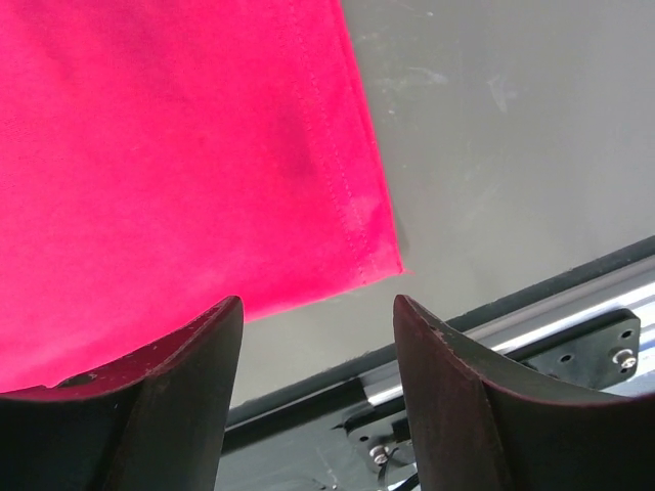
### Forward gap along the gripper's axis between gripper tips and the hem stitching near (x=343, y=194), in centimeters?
It's 4.9 cm.

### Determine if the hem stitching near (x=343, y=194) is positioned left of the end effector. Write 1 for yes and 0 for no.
0

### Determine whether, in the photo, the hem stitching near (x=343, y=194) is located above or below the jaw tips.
In the photo, the hem stitching near (x=343, y=194) is above the jaw tips.

